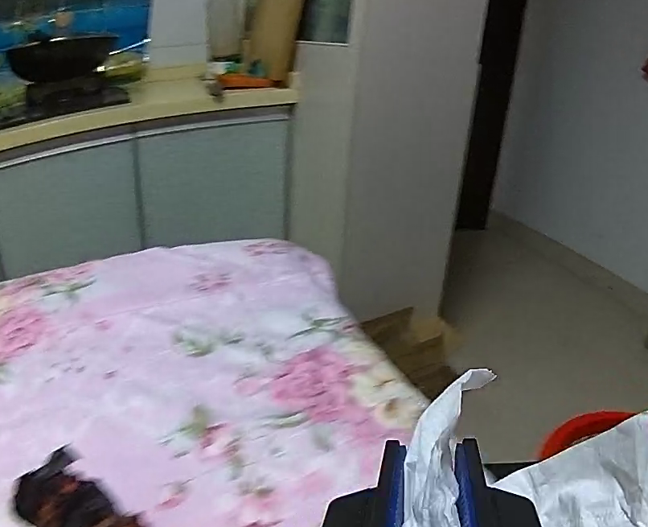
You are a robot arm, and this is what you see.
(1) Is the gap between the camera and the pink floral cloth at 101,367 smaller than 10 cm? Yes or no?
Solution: No
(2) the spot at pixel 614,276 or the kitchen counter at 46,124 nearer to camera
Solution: The kitchen counter at 46,124
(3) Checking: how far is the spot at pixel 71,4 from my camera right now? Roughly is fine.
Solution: 124 cm
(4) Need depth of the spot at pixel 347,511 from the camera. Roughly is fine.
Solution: 9 cm
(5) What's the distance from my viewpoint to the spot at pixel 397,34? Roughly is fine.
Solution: 91 cm
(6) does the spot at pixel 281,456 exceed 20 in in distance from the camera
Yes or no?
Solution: No
